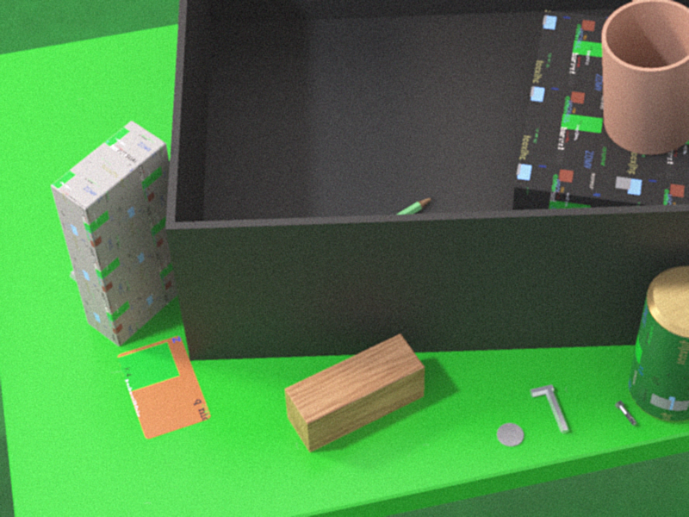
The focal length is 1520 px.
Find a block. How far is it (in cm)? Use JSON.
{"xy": [355, 392], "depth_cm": 116.8}
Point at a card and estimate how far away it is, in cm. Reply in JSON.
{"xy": [164, 387], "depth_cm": 122.6}
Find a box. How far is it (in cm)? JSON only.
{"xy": [119, 231], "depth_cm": 116.3}
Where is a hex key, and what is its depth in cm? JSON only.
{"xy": [553, 405], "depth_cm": 120.0}
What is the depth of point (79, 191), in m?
1.123
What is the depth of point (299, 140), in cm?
138.5
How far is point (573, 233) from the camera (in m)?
1.124
